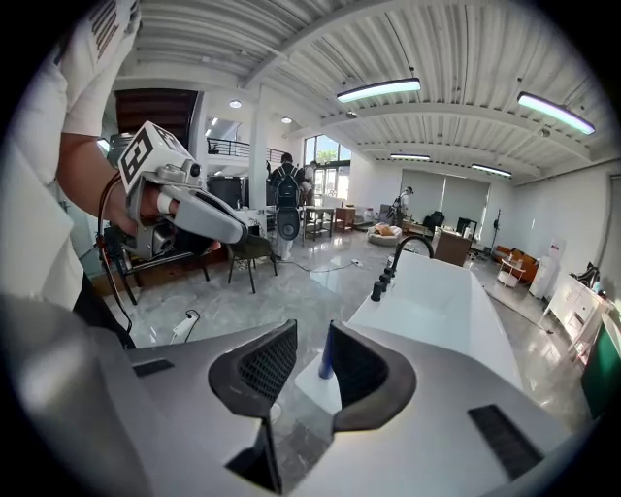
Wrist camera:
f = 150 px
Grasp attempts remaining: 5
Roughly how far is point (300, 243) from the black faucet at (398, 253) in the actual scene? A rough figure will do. 2.6 meters.
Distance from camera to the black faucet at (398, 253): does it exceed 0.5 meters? Yes.
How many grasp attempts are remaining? 5 grasp attempts
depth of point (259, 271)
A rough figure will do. 2.0 meters.
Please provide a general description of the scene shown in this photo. The photo shows a spacious, bright indoor room with a glossy tiled floor and a white ribbed ceiling fitted with long lights. The dark-padded jaws of a gripper are in the foreground, and a person on the left holds another handheld device bearing a black-and-white marker. Various pieces of furniture and another person wearing a backpack are visible farther back.
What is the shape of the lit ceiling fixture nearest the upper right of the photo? It is long and narrow, roughly rectangular.
